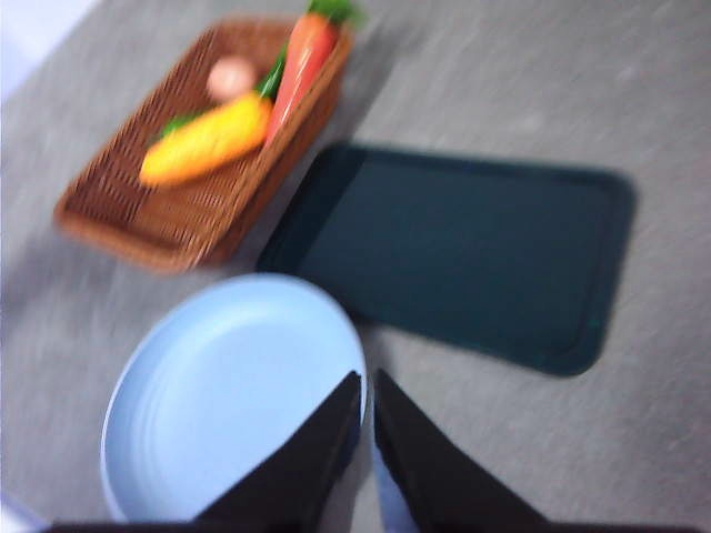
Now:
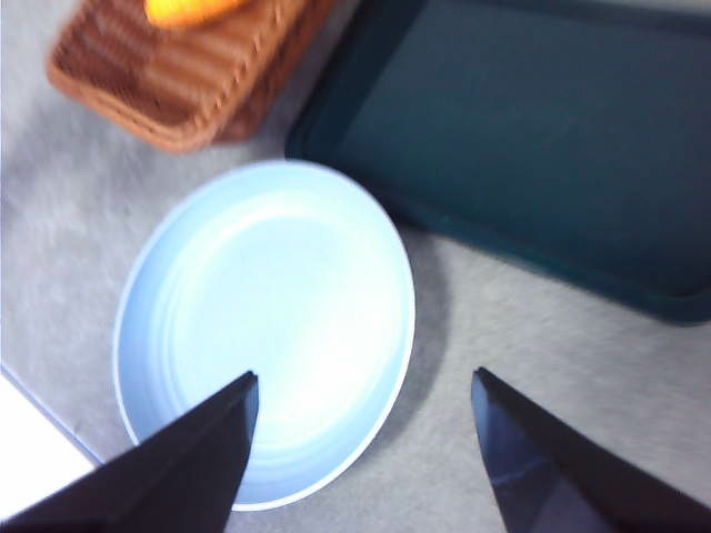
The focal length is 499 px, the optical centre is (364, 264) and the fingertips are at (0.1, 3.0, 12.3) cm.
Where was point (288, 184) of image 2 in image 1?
[260, 295]
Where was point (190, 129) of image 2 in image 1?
[178, 257]
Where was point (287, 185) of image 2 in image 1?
[259, 296]
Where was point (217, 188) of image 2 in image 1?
[199, 301]
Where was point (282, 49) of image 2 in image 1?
[253, 198]
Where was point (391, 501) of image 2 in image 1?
out of view
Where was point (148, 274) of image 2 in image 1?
[136, 374]
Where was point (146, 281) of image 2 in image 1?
[134, 379]
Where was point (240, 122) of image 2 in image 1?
[219, 251]
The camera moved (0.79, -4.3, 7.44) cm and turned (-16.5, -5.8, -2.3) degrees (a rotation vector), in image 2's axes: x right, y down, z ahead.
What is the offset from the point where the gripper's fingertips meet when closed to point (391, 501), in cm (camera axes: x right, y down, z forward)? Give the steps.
Match in image 1: out of view, so can't triangulate
Estimated depth ≈ 25.6 cm
Right of the camera = (x - centre x) * depth / focal length = (391 - 364) * 25.6 / 499 = 1.4 cm
Down from the camera = (y - centre y) * depth / focal length = (501 - 264) * 25.6 / 499 = 12.2 cm
Offset = (right, down, depth) - fingertips = (1.4, 12.2, 25.6) - (0.1, 3.0, 12.3) = (1.3, 9.2, 13.3) cm
Would closing now pinch that exact spot? no
